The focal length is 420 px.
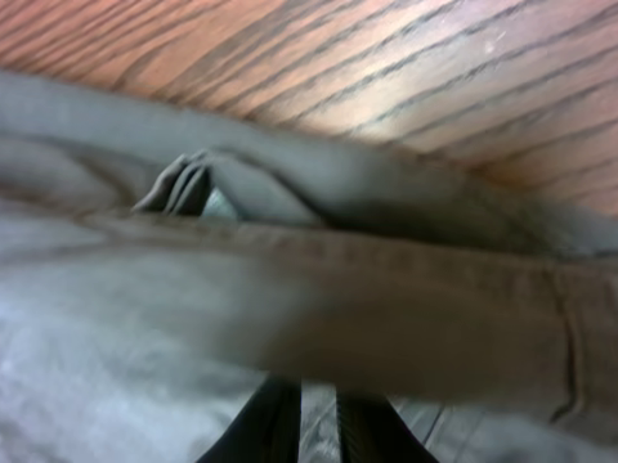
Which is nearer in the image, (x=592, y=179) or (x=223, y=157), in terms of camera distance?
(x=592, y=179)

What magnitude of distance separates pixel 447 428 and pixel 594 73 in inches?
4.96

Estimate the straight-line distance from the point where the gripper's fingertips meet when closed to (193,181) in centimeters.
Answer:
9.1

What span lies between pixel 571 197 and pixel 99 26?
177 mm

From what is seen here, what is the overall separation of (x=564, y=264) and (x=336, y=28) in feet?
0.34

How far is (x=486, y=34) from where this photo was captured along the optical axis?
122mm

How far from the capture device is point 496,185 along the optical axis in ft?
0.43

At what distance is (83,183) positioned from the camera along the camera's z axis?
0.547 ft

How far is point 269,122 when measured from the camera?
0.487 feet

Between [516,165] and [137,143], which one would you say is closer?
[516,165]

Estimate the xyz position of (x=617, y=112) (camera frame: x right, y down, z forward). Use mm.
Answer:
(89, -34, 117)

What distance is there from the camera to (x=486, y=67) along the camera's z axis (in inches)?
4.90

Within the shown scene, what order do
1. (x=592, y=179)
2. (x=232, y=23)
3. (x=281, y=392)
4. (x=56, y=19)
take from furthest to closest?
1. (x=56, y=19)
2. (x=232, y=23)
3. (x=592, y=179)
4. (x=281, y=392)

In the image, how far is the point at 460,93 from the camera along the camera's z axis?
0.13 metres

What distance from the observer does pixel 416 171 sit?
0.14 metres

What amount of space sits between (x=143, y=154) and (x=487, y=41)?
127 millimetres

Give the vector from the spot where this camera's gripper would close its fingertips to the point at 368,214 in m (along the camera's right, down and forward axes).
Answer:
(0.019, -0.040, 0.046)

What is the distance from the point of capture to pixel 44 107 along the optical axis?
0.17m

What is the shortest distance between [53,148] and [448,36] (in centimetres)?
15.4

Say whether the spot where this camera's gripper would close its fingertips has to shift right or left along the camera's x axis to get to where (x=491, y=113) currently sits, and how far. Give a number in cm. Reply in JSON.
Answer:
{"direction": "right", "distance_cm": 5.4}

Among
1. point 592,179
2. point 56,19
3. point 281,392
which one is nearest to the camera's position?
point 281,392

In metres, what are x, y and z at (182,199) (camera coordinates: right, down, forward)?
(-0.047, -0.012, 0.155)

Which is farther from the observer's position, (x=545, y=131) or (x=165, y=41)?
(x=165, y=41)

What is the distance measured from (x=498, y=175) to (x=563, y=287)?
1.56 inches

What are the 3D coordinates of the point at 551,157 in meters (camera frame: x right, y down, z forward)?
(0.074, -0.022, 0.125)

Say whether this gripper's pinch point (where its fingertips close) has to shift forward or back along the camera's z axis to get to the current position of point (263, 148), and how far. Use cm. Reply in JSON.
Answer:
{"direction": "forward", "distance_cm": 5.3}

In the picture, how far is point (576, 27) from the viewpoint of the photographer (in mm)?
115
